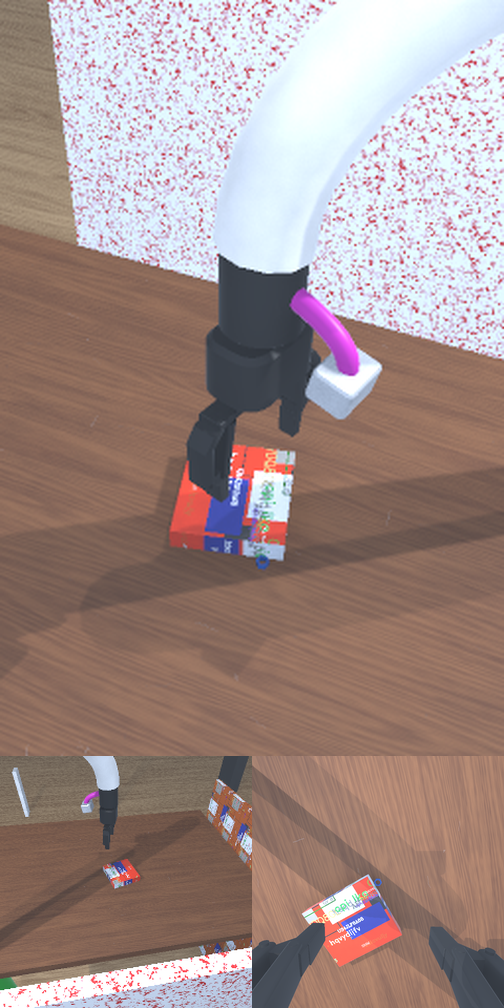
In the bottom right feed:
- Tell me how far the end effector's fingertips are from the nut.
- 11 cm.
